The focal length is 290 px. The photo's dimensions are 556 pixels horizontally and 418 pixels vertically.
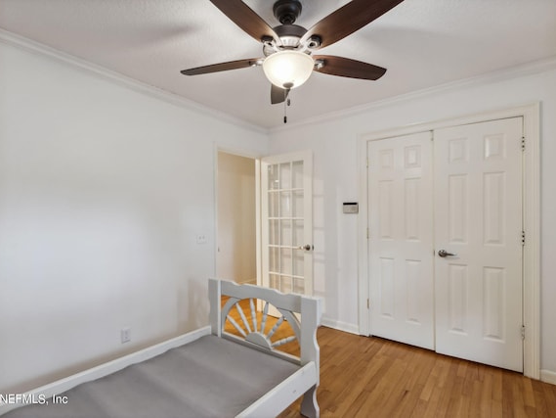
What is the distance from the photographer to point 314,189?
11.3 feet

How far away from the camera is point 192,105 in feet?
9.47

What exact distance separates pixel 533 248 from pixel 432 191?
0.84 meters

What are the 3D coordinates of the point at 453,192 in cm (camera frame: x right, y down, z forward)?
(157, -15, 261)

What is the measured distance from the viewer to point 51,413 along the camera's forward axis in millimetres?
1247

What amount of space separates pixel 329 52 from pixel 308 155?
1.46m

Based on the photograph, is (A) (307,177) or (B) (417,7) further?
(A) (307,177)

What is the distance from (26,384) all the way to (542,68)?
4.27 metres

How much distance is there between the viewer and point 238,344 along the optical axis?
202cm

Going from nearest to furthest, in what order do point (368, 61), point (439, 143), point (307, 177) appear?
point (368, 61) < point (439, 143) < point (307, 177)

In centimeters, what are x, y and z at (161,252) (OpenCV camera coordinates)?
(-107, 39, 262)

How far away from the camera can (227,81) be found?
8.05ft

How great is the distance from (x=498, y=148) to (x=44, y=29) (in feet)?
11.1

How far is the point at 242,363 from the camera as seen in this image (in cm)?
171

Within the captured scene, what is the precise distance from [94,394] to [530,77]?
358 centimetres

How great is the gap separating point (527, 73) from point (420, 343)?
2465 mm

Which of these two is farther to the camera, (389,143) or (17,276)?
(389,143)

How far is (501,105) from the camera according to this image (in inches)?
94.4

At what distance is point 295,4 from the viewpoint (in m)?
1.50

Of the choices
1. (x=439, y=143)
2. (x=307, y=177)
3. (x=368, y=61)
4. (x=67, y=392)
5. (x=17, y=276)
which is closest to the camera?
(x=67, y=392)

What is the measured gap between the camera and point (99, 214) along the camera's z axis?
2203 millimetres

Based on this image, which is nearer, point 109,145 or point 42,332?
point 42,332

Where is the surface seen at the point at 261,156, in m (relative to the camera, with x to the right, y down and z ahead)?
(-0.22, -0.69, 3.77)
